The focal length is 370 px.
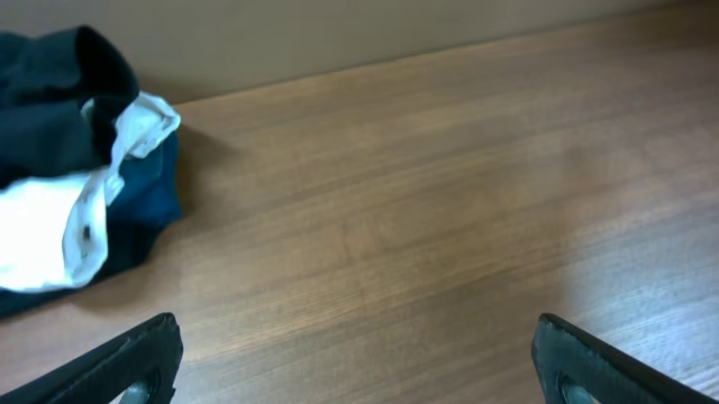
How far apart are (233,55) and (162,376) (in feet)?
1.622

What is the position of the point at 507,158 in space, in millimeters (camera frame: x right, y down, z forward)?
(175, -53, 434)

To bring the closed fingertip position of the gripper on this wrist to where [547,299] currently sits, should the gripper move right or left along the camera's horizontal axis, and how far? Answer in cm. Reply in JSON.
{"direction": "right", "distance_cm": 16.7}

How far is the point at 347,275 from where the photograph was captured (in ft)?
1.123

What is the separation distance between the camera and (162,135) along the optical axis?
38.4 cm

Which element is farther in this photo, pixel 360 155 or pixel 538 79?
pixel 538 79

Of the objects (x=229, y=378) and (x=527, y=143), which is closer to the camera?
(x=229, y=378)

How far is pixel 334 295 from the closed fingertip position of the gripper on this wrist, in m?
0.240

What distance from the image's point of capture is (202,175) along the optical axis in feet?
1.415

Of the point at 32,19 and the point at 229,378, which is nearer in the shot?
the point at 229,378

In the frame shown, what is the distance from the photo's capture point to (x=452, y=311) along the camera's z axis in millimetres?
317

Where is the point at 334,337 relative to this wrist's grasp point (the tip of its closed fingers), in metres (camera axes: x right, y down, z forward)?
(-0.021, 0.079, 0.210)

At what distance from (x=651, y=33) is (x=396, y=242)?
24.49 inches

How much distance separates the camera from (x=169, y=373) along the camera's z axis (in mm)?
90

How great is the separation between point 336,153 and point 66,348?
320 mm

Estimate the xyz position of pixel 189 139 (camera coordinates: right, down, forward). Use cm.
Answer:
(-22.3, -8.3, 47.3)

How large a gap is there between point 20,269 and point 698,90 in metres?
0.796

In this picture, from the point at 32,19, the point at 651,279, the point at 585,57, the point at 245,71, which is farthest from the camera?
the point at 585,57

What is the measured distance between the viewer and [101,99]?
1.054 feet

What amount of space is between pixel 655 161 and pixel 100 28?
671 mm

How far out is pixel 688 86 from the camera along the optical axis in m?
0.516

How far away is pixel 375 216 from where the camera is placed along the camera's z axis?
0.386 m

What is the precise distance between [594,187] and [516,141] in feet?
0.337

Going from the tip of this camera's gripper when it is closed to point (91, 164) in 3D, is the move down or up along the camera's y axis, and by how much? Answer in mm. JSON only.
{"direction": "up", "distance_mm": 64}

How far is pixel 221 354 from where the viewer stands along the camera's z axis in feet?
0.983

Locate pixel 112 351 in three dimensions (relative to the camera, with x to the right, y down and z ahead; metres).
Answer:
(-0.048, 0.029, 0.071)

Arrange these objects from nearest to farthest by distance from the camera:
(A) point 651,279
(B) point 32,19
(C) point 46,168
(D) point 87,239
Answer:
(C) point 46,168 < (D) point 87,239 < (A) point 651,279 < (B) point 32,19
